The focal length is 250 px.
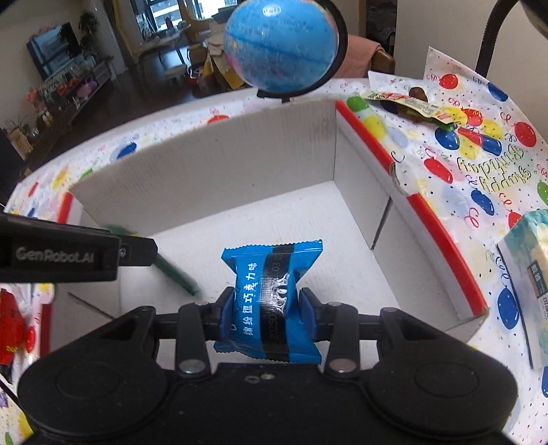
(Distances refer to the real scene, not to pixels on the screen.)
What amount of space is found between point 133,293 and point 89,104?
12.780 ft

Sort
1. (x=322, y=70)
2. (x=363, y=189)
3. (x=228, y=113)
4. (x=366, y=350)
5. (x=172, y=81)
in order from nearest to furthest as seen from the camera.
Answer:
1. (x=366, y=350)
2. (x=363, y=189)
3. (x=322, y=70)
4. (x=228, y=113)
5. (x=172, y=81)

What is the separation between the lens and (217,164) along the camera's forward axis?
0.232 m

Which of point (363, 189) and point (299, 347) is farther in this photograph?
point (363, 189)

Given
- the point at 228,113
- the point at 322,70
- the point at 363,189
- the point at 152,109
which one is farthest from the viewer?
the point at 152,109

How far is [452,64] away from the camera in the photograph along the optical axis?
299 millimetres

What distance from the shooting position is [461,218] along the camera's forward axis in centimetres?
22.5

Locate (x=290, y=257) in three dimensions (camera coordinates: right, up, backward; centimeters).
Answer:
(1.1, -1.3, -13.6)

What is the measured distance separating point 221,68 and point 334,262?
1810 mm

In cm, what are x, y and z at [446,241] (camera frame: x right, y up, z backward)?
(10.0, -0.4, -12.0)

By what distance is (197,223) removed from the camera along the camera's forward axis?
0.278 metres

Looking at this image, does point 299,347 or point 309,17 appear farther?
point 309,17

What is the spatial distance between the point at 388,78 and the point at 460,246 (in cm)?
40.1

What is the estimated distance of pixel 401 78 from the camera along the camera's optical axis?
1.350 feet

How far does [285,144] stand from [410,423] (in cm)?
23.4

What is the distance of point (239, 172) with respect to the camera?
0.246m

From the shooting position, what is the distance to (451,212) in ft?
0.754

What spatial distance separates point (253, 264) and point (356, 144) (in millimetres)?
133

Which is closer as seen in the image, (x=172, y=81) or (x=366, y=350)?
(x=366, y=350)

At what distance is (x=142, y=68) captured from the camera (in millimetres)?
2572

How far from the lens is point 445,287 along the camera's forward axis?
0.410 feet

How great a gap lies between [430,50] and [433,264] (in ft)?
1.488

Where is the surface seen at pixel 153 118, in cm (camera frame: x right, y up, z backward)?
(-23.4, 23.3, -44.4)
